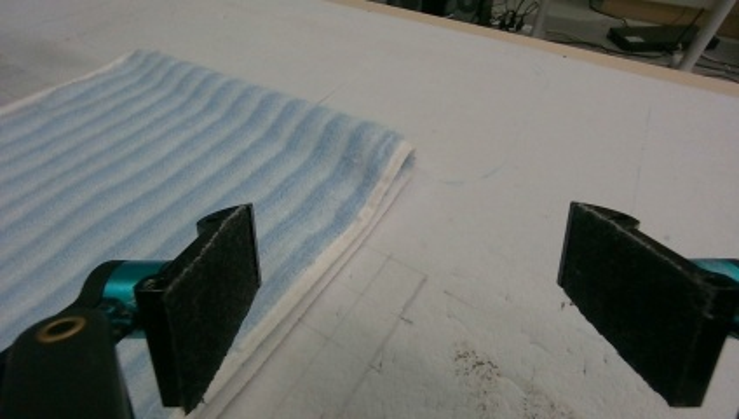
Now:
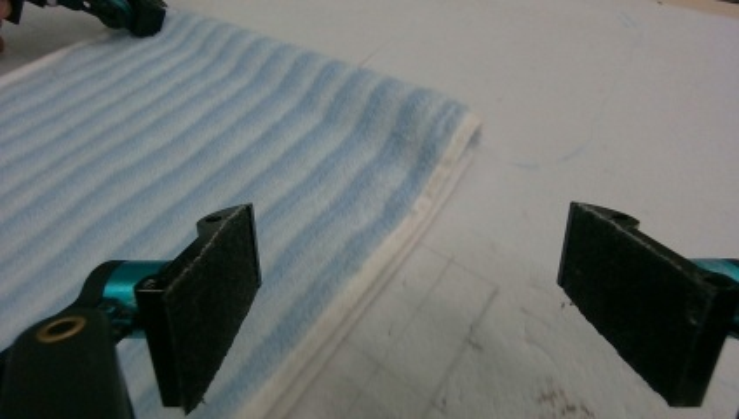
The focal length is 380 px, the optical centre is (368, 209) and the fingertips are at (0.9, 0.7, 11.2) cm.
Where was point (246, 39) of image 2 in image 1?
[219, 80]
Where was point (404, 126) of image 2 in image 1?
[352, 151]
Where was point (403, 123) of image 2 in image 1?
[351, 148]
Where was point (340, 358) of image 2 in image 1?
[296, 334]
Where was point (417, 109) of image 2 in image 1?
[363, 137]
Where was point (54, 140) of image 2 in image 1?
[42, 165]
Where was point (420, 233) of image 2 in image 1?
[364, 235]
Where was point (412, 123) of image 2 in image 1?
[358, 148]
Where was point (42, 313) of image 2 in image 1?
[34, 310]
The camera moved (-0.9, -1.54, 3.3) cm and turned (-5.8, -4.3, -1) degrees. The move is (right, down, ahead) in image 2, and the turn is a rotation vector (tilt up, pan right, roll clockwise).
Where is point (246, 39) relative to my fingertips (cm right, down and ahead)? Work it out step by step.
In image 1: (219, 80)
Lens distortion: small
Without the rotation = (219, 80) rotated by (5.8, 4.3, 1) degrees = (248, 37)
Shift in x = 248 − 246 = 2 px, too small to triangulate
Depth by eye ≈ 24.1 cm
Right of the camera = (x − centre x) × depth ÷ focal length = (246 − 368) × 24.1 ÷ 380 = -7.7 cm
Down from the camera = (y − centre y) × depth ÷ focal length = (39 − 209) × 24.1 ÷ 380 = -10.8 cm
From the fingertips = (right, down, depth) − fingertips = (-7.7, -10.8, 24.1) − (0.9, 0.7, 11.2) = (-8.6, -11.5, 12.9) cm
Between the fingers? no
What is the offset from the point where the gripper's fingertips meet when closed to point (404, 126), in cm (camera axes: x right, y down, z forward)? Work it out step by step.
In image 1: (352, 151)
Lens distortion: small
Without the rotation = (352, 151) rotated by (5.8, 4.3, 1) degrees = (382, 111)
Shift in x = 382 − 404 = -22 px
Pixels from centre = 382 − 368 = 14 px
Depth = (focal length × move right − pixels from centre × move ahead) ÷ shift = (380 × (-0.9) − 14 × 3.3) ÷ (-22) = (-342 − 46.2) ÷ (-22) = -388.2 ÷ (-22) = 17.6 cm
Right of the camera = (x − centre x) × depth ÷ focal length = (404 − 368) × 17.6 ÷ 380 = 1.7 cm
Down from the camera = (y − centre y) × depth ÷ focal length = (126 − 209) × 17.6 ÷ 380 = -3.8 cm
From the fingertips = (right, down, depth) − fingertips = (1.7, -3.8, 17.6) − (0.9, 0.7, 11.2) = (0.8, -4.5, 6.4) cm
Between the fingers? no
